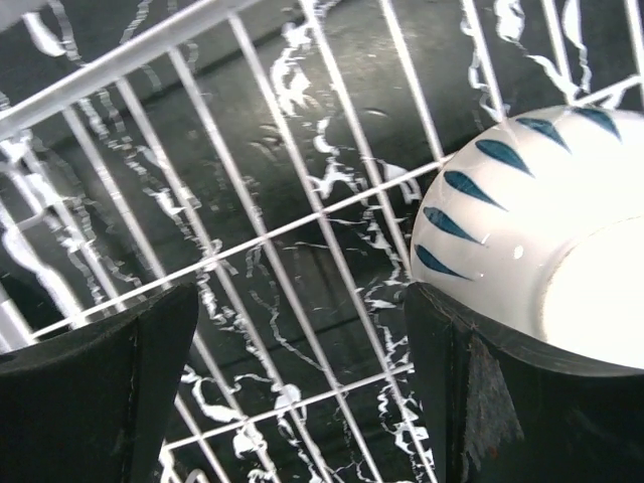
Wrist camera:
Query: For this photo, is the spot at (567, 414) or the black marbled table at (314, 270) closer to the camera?
Result: spot at (567, 414)
Query: depth from camera for the dish rack at (302, 221)
(Unit: mm)
Result: 214
Query: What's the z-distance of the spot at (528, 293) from the camera? (Unit: mm)
Result: 124
Query: please estimate depth for the spot at (445, 131)
(Unit: mm)
Result: 196
Query: depth of the spot at (270, 439)
(Unit: mm)
Result: 259
Query: Which one is deeper in the image, the spot at (8, 310) or the spot at (529, 198)?
Result: spot at (8, 310)
Query: What's the depth to the spot at (599, 228)? (Unit: mm)
Result: 116
